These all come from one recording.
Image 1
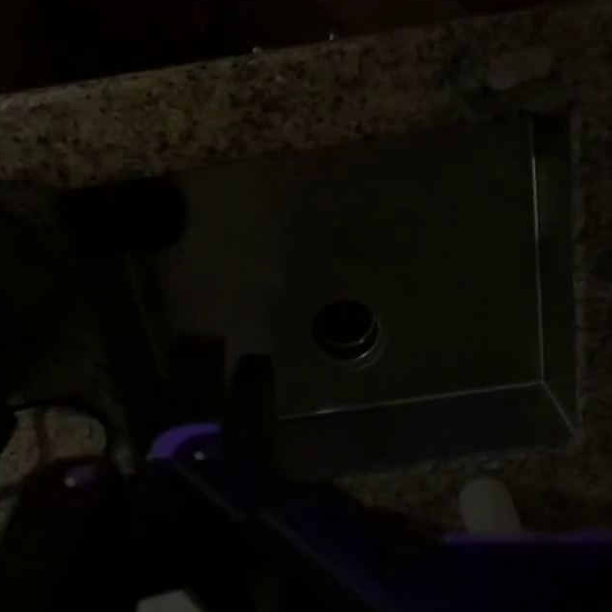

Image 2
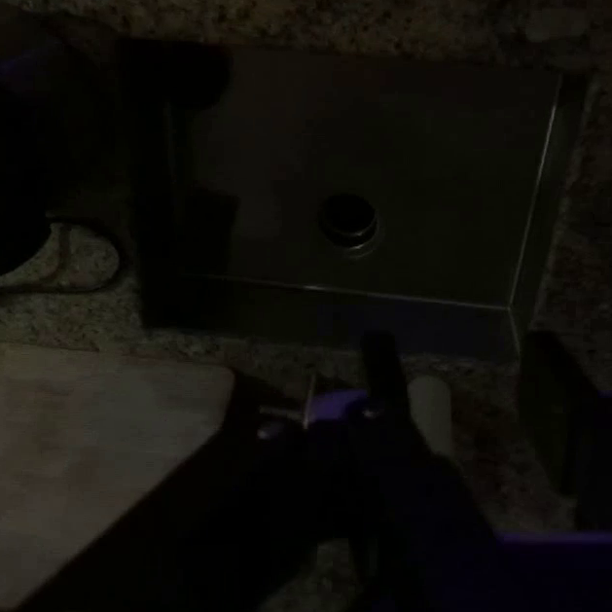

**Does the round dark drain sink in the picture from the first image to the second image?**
no

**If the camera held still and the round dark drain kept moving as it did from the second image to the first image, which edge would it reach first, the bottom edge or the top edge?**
the bottom edge

